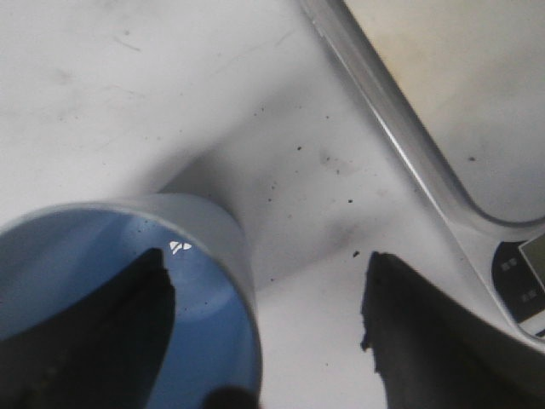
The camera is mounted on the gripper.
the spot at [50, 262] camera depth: 12.6 centimetres
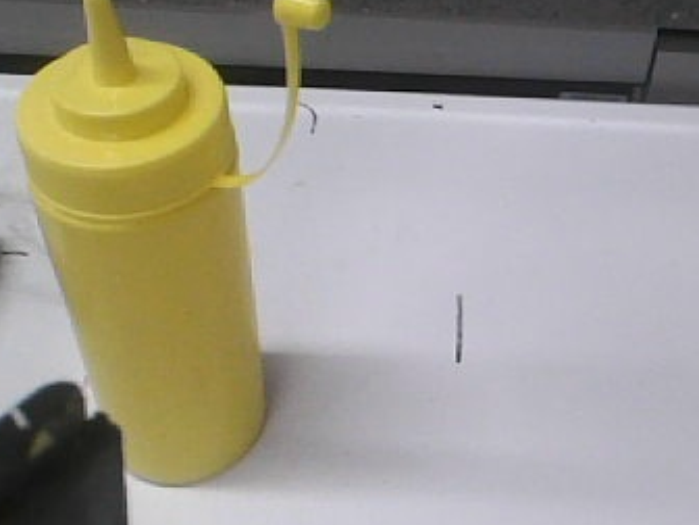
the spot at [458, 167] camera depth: 52.7 centimetres
